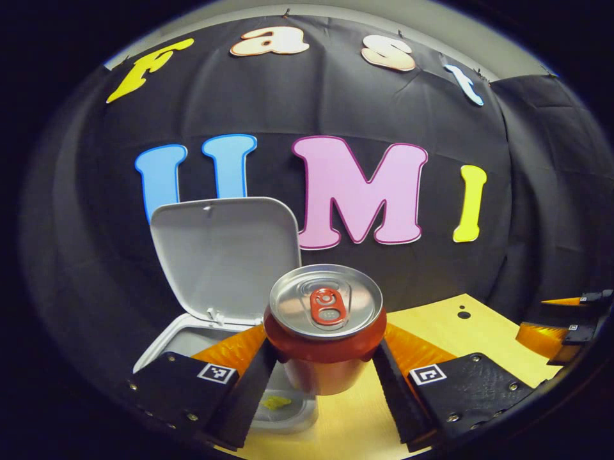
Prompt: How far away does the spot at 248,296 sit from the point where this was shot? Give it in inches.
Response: 9.6 inches

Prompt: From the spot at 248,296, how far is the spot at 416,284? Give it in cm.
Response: 56.0 centimetres

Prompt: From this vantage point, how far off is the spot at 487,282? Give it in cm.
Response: 62.2 centimetres

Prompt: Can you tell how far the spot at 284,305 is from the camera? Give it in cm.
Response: 8.9 centimetres

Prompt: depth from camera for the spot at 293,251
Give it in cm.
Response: 22.3 centimetres

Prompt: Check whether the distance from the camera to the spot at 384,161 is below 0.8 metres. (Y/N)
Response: Y

